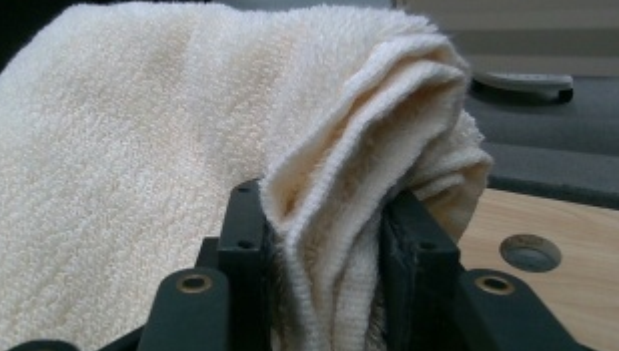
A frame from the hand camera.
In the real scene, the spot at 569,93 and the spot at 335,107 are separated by 194 cm, point to point.
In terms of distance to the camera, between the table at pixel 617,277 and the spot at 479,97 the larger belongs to the spot at 479,97.
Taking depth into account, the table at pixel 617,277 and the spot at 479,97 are 163 cm apart.
